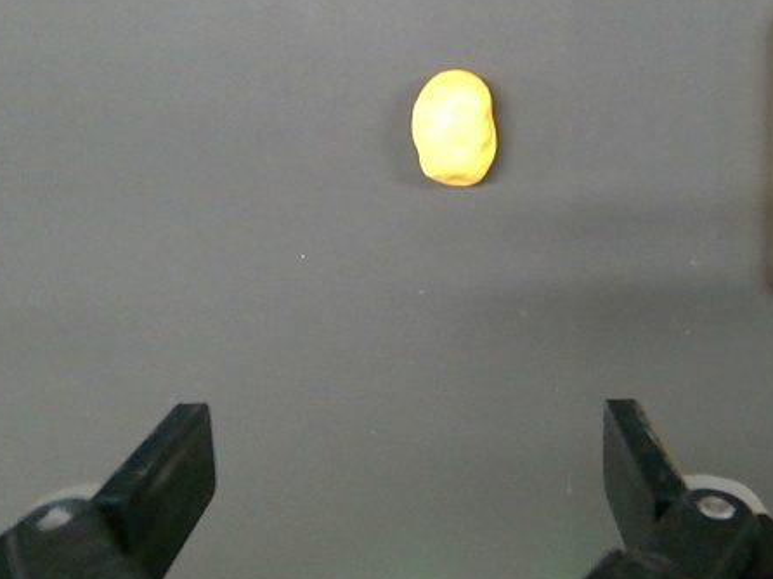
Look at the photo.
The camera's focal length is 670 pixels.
Depth-wise, along the approach, the potato lies in front of the fingers by 36.3 centimeters.
In the gripper's frame, the potato sits relative to its pointing line, up or down, at 8.0 centimeters up.
To be in line with the potato, the fingertips should slide 1.1 centimeters to the right.
